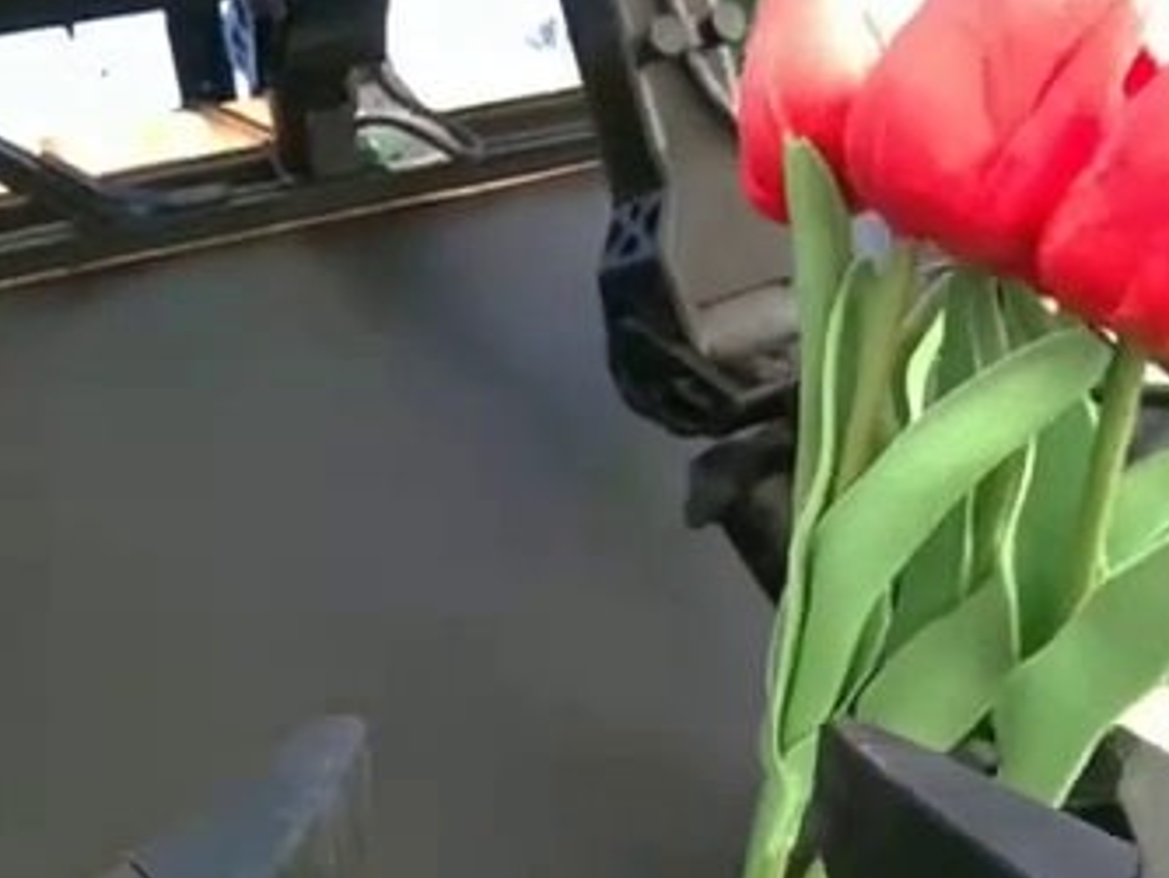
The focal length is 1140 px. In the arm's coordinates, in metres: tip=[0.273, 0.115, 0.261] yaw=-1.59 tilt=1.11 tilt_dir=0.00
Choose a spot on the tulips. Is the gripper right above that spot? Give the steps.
Tulips: at (1055, 134)
Going straight down, the gripper lands: below the image
Gap right in the image ≈ 0.058 m
Gap up in the image ≈ 0.074 m
Image right, in the arm's axes = (cos(yaw), sin(yaw)) = (cos(-1.59), sin(-1.59)) = (-0.019, -1.000)
Image up, in the arm's axes = (-sin(yaw), cos(yaw)) = (1.000, -0.019)
Move = gap right × image right + gap up × image up = 0.058 × (-0.019, -1.000) + 0.074 × (1.000, -0.019) = (0.073, -0.059) m
New position = tip + move = (0.273, 0.115) + (0.073, -0.059) = (0.346, 0.056) m
Length of the move = √(0.073² + (-0.059)²) = 0.094 m
Lined up (within 0.02 m)? 0.094 ≥ 0.02, so no
